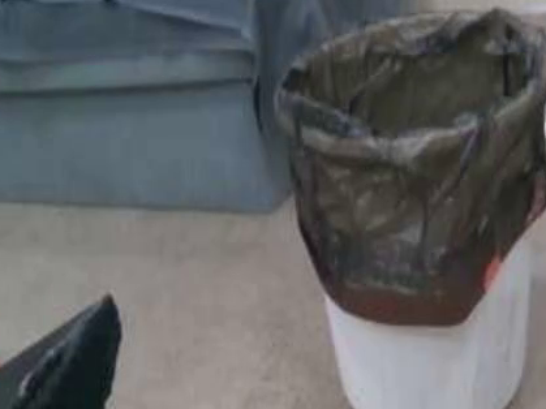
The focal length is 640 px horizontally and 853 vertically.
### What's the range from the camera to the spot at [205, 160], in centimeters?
105.4 centimeters

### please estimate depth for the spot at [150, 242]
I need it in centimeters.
104.4 centimeters

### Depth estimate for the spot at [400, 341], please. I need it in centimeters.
57.1 centimeters

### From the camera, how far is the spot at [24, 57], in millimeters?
1079 millimeters

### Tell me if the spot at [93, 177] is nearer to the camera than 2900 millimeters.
yes

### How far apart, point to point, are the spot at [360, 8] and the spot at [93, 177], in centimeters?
53.3 centimeters

